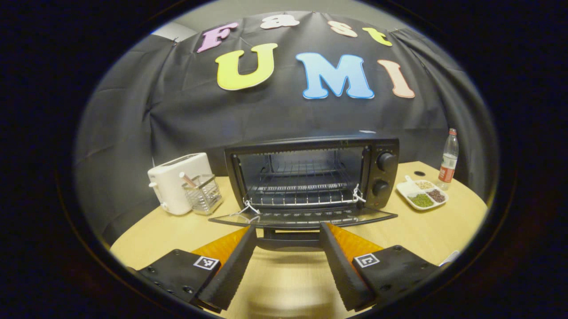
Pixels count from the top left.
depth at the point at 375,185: 25 centimetres.
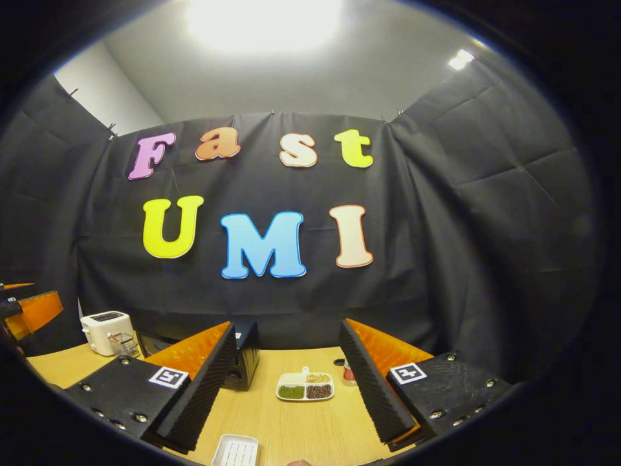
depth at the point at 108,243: 68 centimetres.
